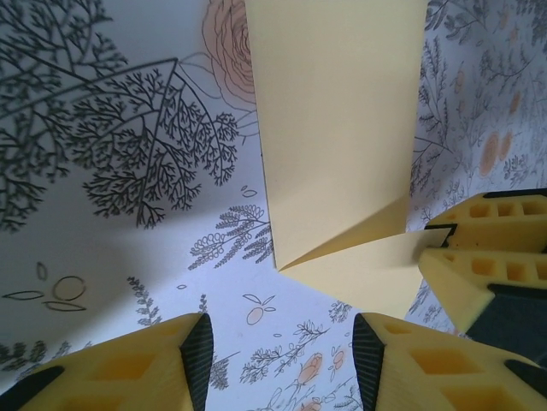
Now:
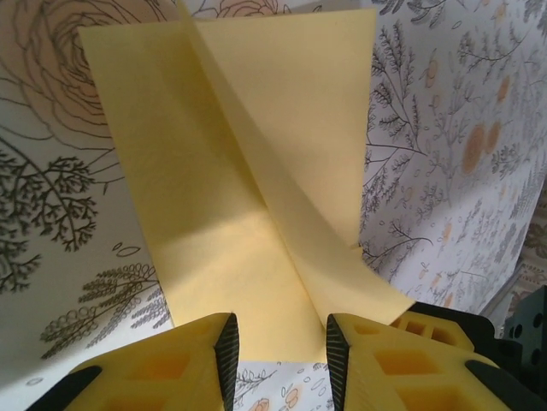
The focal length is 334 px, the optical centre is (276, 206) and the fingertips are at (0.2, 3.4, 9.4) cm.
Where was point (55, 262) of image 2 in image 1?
[208, 192]
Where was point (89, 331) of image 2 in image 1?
[217, 254]
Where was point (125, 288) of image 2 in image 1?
[243, 224]
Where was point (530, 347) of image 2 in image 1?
out of view
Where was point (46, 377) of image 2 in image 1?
[189, 285]
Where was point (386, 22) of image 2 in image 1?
[429, 37]
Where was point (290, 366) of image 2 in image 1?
[342, 325]
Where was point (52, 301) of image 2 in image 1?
[201, 223]
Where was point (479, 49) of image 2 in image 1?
[496, 65]
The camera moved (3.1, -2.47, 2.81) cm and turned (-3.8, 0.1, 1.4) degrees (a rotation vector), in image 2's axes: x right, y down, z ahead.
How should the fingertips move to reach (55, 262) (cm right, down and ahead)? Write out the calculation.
In image 1: (208, 192)
Lens distortion: small
With the camera's turn undone = (208, 192) rotated by (3.8, -0.1, -1.4) degrees = (206, 171)
Disparity in x = 206 - 55 = 151 px
Pixels from centre = 206 - 276 = -70 px
Depth = (focal length · move right - pixels from centre · move ahead) / disparity = (334 · 3.1 - (-70) · 2.81) / 151 = (1035.4 - (-196.7)) / 151 = 1232.1 / 151 = 8.2 cm
Right of the camera = (x - centre x) · depth / focal length = (55 - 276) · 8.2 / 334 = -5.4 cm
Down from the camera = (y - centre y) · depth / focal length = (262 - 206) · 8.2 / 334 = 1.4 cm
Offset = (right, down, depth) - fingertips = (-5.4, 1.4, 8.2) - (0.2, 3.4, 9.4) = (-5.6, -2.0, -1.2) cm
Is that point where the fingertips would close? no
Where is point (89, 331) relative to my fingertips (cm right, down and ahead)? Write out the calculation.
In image 1: (217, 254)
Lens distortion: small
With the camera's turn undone = (217, 254) rotated by (3.8, -0.1, -1.4) degrees = (218, 233)
Disparity in x = 218 - 89 = 129 px
Pixels from centre = 218 - 276 = -58 px
Depth = (focal length · move right - pixels from centre · move ahead) / disparity = (334 · 3.1 - (-58) · 2.81) / 129 = (1035.4 - (-162.98)) / 129 = 1198.38 / 129 = 9.3 cm
Right of the camera = (x - centre x) · depth / focal length = (89 - 276) · 9.3 / 334 = -5.2 cm
Down from the camera = (y - centre y) · depth / focal length = (331 - 206) · 9.3 / 334 = 3.5 cm
Offset = (right, down, depth) - fingertips = (-5.2, 3.5, 9.3) - (0.2, 3.4, 9.4) = (-5.4, 0.1, -0.1) cm
Is that point where the fingertips would close? no
